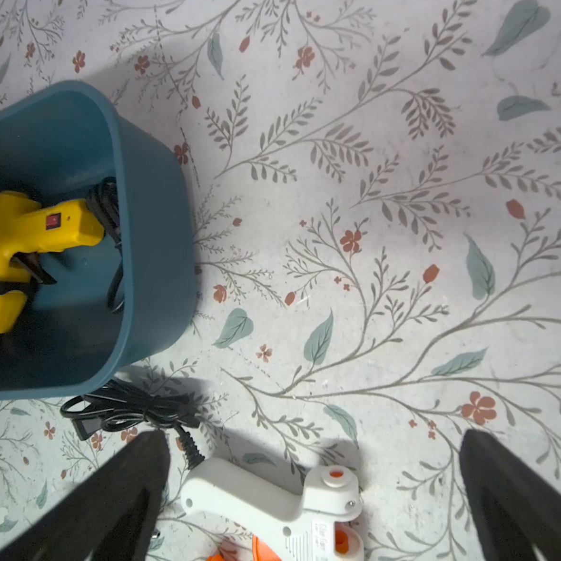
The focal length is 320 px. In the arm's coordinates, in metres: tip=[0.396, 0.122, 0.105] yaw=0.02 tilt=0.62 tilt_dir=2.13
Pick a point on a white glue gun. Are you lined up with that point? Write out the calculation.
White glue gun: at (293, 524)
Spot straight below the gripper: (372, 373)
Error right in the picture ≈ -0.039 m
Error up in the picture ≈ -0.074 m
Picture right, in the arm's axes = (cos(yaw), sin(yaw)) = (cos(0.02), sin(0.02)) = (1.000, 0.020)
Picture up, in the arm's axes = (-sin(yaw), cos(yaw)) = (-0.020, 1.000)
Move = error right · picture right + error up · picture up = -0.039 · (1.000, 0.020) + (-0.074) · (-0.020, 1.000) = (-0.038, -0.075) m
New position = tip + move = (0.396, 0.122) + (-0.038, -0.075) = (0.358, 0.047) m
Length of the move = √((-0.038)² + (-0.075)²) = 0.084 m
Lined up (within 0.02 m)? 0.084 ≥ 0.02, so no
